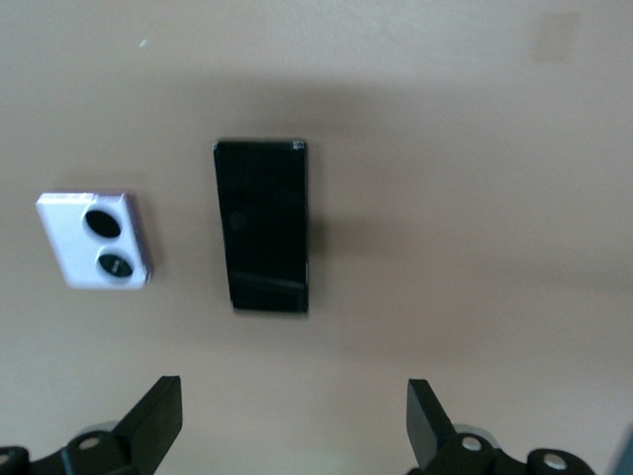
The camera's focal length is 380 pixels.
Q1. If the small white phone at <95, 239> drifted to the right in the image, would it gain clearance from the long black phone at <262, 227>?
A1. no

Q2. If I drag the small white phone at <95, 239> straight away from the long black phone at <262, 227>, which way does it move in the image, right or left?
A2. left

